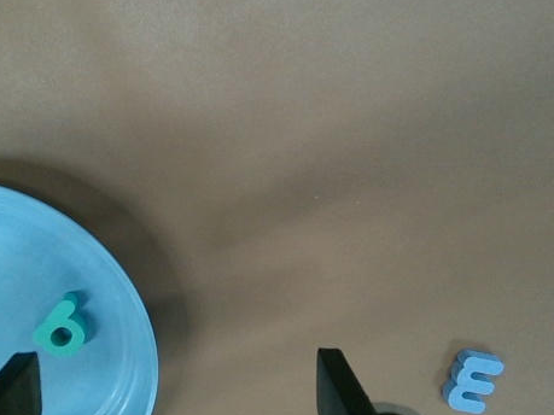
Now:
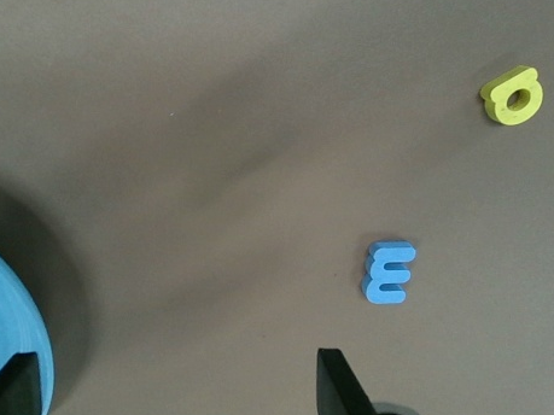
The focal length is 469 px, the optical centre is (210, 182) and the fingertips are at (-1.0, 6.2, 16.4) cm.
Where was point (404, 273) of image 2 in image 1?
[488, 385]
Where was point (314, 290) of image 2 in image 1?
[398, 383]
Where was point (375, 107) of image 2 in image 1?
[493, 226]
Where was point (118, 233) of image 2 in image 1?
[234, 286]
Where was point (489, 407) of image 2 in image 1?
out of view
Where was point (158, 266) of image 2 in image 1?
[261, 324]
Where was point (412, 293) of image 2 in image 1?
[491, 406]
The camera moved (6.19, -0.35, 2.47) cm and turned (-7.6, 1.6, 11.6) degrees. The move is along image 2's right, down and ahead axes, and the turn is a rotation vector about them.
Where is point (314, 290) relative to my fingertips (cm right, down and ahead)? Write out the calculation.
Same point in image 1: (398, 383)
Lens distortion: small
Corrected for the turn = (398, 383) rotated by (7.6, -1.6, -11.6) degrees = (404, 274)
Disparity in x = 404 - 314 = 90 px
Pixels from centre = 404 - 210 = 194 px
Depth = (focal length × move right - pixels from centre × move ahead) / disparity = (469 × 6.19 - 194 × 2.47) / 90 = (2903.11 - 479.18) / 90 = 2423.93 / 90 = 26.9 cm
Right of the camera = (x - centre x) × depth / focal length = (314 - 210) × 26.9 / 469 = 6.0 cm
Down from the camera = (y - centre y) × depth / focal length = (290 - 182) × 26.9 / 469 = 6.2 cm
From the fingertips = (right, down, depth) - fingertips = (6.0, 6.2, 26.9) - (-1.0, 6.2, 16.4) = (7.0, 0.0, 10.5) cm
Between the fingers? no
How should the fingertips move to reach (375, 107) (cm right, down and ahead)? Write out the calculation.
Same point in image 1: (493, 226)
Lens distortion: small
Corrected for the turn = (493, 226) rotated by (7.6, -1.6, -11.6) degrees = (473, 108)
Disparity in x = 473 - 375 = 98 px
Pixels from centre = 473 - 210 = 263 px
Depth = (focal length × move right - pixels from centre × move ahead) / disparity = (469 × 6.19 - 263 × 2.47) / 98 = (2903.11 - 649.61) / 98 = 2253.5 / 98 = 23.0 cm
Right of the camera = (x - centre x) × depth / focal length = (375 - 210) × 23.0 / 469 = 8.1 cm
Down from the camera = (y - centre y) × depth / focal length = (107 - 182) × 23.0 / 469 = -3.7 cm
From the fingertips = (right, down, depth) - fingertips = (8.1, -3.7, 23.0) - (-1.0, 6.2, 16.4) = (9.1, -9.9, 6.6) cm
Between the fingers? no
